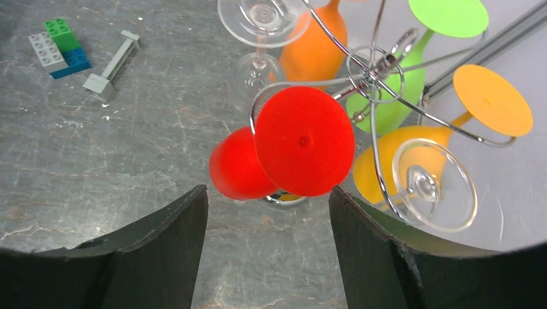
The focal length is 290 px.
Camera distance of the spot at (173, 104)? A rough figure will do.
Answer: Roughly 21in.
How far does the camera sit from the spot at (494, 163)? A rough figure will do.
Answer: Roughly 18in.
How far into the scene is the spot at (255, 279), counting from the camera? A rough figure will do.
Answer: Roughly 18in.
